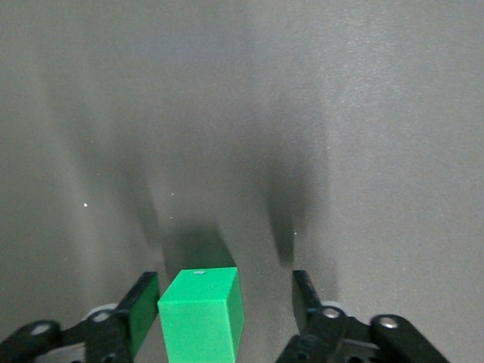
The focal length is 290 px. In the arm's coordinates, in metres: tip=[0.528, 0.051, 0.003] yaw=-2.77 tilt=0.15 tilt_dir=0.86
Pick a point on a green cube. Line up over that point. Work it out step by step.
Green cube: pixel (200, 308)
Where the gripper would land: (225, 295)
Offset right in the picture ≈ -0.003 m
Offset up in the picture ≈ 0.014 m, ignoring height (the point only appears below the landing spot because of the viewpoint)
Picture right, in the arm's axes = (cos(yaw), sin(yaw)) = (cos(-2.77), sin(-2.77)) = (-0.932, -0.363)
Picture up, in the arm's axes = (-sin(yaw), cos(yaw)) = (0.363, -0.932)
Move = offset right · picture right + offset up · picture up = -0.003 · (-0.932, -0.363) + 0.014 · (0.363, -0.932) = (0.008, -0.012) m
Target = tip + move = (0.528, 0.051) + (0.008, -0.012) = (0.536, 0.039) m
Distance to move = √(0.008² + (-0.012)²) = 0.014 m
Lined up to begin with (within 0.02 m)? 0.014 < 0.02, so yes
